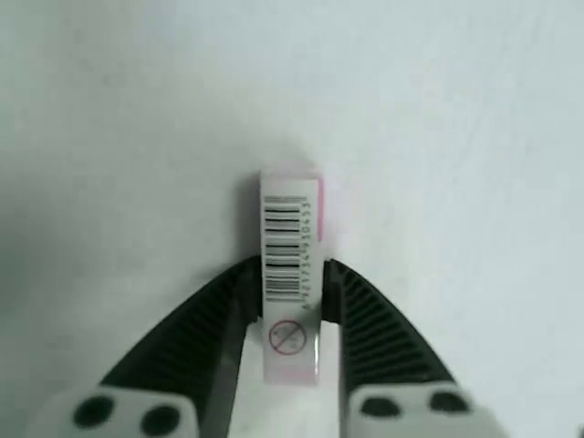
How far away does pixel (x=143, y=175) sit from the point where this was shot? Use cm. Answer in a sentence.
Pixel (x=143, y=175) has a depth from the camera of 13 centimetres.
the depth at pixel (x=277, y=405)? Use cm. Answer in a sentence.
Seen from the camera, pixel (x=277, y=405) lies at a depth of 16 centimetres.
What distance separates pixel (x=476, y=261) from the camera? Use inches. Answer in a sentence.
Pixel (x=476, y=261) lies at roughly 6 inches from the camera.
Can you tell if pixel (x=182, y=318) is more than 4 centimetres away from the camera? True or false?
True.
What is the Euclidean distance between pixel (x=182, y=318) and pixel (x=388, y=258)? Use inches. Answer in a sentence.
Taking depth into account, pixel (x=182, y=318) and pixel (x=388, y=258) are 3 inches apart.
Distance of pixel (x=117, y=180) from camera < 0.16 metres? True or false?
True.
